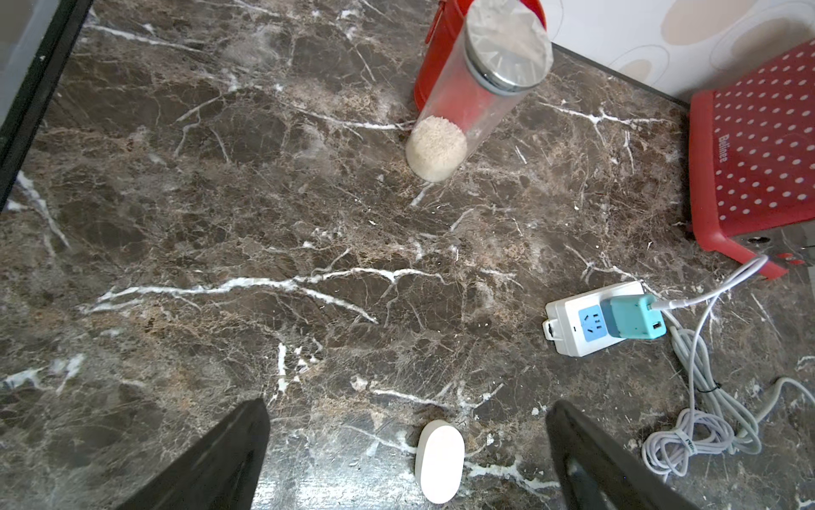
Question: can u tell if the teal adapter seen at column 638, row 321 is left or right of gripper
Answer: right

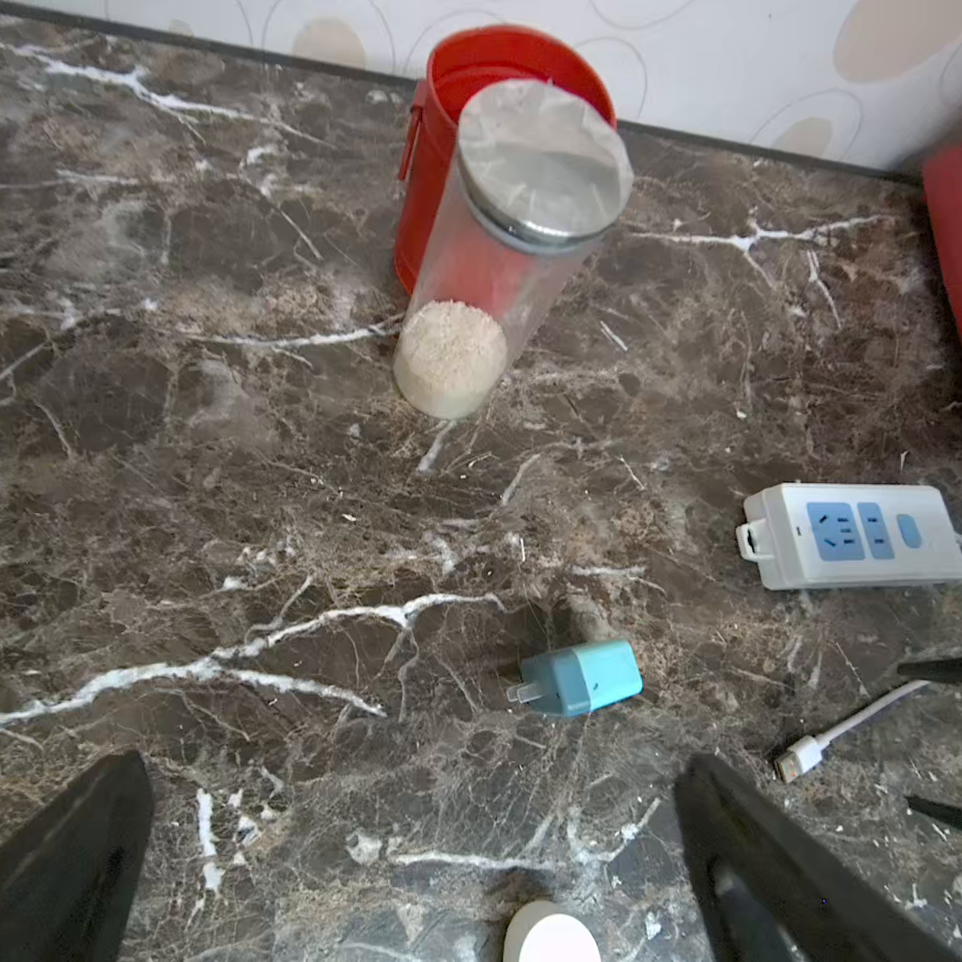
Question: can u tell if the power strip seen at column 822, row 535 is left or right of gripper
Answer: right

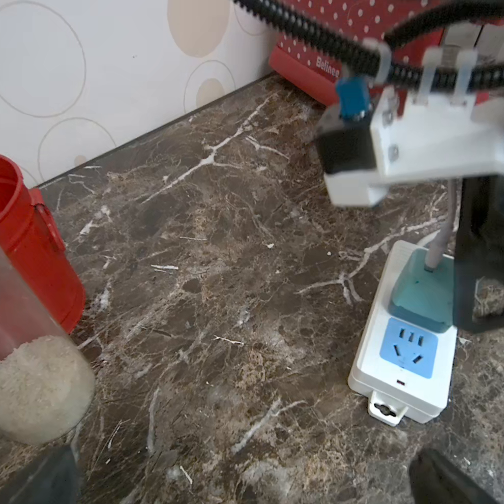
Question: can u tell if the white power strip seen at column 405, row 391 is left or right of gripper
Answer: right

